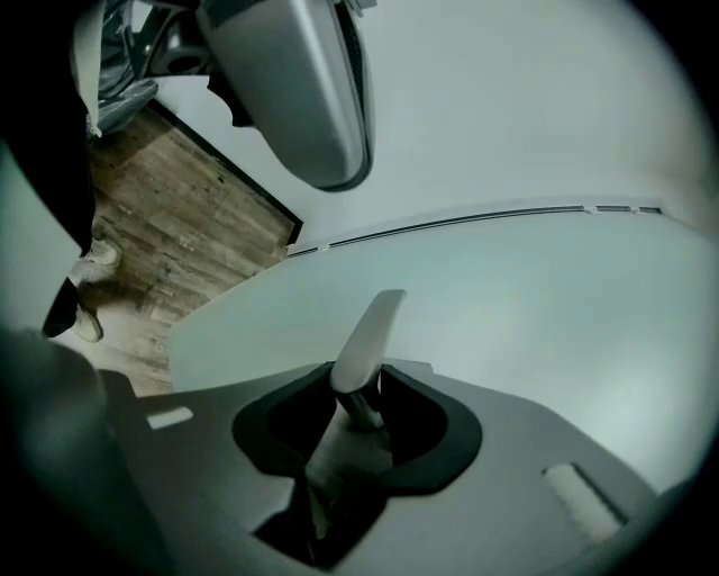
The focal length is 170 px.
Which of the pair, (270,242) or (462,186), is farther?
(270,242)

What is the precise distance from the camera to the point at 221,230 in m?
0.70

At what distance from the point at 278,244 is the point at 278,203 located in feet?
0.86

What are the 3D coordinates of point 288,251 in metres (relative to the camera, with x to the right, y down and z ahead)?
(-0.472, -0.221, 1.049)

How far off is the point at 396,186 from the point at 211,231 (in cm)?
94.3

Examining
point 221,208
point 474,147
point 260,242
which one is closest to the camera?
point 474,147

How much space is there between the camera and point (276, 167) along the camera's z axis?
721 millimetres

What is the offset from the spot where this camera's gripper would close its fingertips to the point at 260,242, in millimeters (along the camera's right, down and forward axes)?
(-578, -303, 785)

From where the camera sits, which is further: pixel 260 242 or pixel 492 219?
pixel 260 242

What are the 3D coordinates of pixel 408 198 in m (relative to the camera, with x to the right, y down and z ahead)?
(0.222, -0.400, 0.719)

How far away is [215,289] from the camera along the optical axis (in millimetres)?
688

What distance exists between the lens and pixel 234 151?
614 millimetres

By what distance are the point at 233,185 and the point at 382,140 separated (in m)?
0.80

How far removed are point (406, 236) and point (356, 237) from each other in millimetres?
262

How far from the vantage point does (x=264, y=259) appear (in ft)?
3.03

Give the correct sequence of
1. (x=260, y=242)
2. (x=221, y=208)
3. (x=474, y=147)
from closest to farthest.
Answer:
(x=474, y=147), (x=221, y=208), (x=260, y=242)

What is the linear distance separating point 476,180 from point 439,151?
19.8 cm

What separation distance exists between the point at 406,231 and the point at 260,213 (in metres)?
0.83

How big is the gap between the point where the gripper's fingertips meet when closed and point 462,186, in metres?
0.81

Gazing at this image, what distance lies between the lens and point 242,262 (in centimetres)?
80.7

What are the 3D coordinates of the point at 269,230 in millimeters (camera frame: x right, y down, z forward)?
(-558, -337, 938)

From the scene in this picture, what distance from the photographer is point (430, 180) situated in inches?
26.22

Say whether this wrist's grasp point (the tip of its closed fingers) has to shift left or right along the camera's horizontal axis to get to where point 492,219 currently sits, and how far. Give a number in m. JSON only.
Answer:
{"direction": "right", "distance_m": 0.512}

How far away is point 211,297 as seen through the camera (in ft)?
2.21

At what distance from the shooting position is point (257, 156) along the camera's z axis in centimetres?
66.0
